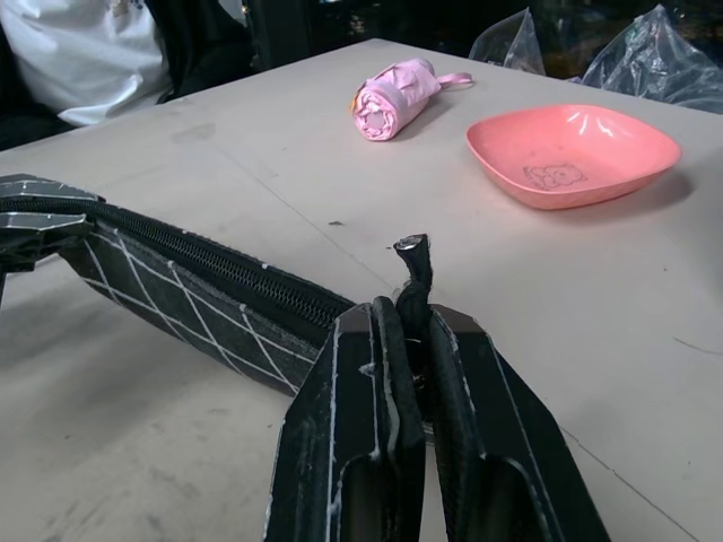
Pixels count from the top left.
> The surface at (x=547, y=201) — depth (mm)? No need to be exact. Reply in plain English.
It's roughly 326mm from the lens.
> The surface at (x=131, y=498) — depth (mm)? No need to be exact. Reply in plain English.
It's roughly 201mm from the lens.
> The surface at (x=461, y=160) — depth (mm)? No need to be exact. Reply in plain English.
It's roughly 417mm from the lens.
